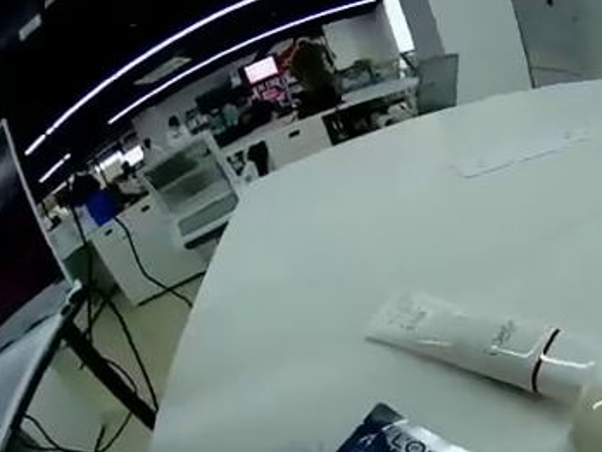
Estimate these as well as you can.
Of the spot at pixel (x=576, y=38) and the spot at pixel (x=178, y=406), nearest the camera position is the spot at pixel (x=178, y=406).
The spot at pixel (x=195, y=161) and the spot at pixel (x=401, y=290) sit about 1.8 m from each other.
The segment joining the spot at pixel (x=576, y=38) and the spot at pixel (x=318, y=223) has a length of 3.4 m.
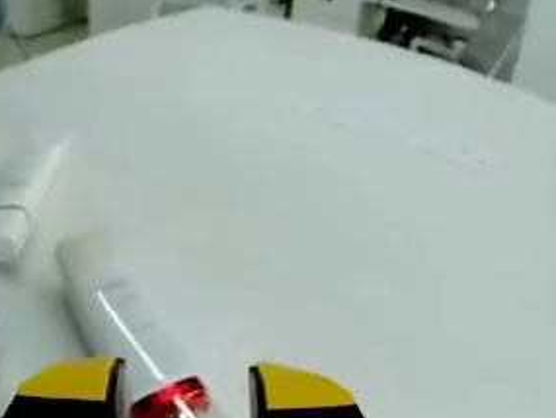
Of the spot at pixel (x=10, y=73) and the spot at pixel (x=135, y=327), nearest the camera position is the spot at pixel (x=135, y=327).
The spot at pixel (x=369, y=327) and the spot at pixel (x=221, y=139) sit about 0.3 m from each other.
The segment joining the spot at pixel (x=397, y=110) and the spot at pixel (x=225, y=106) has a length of 0.3 m.
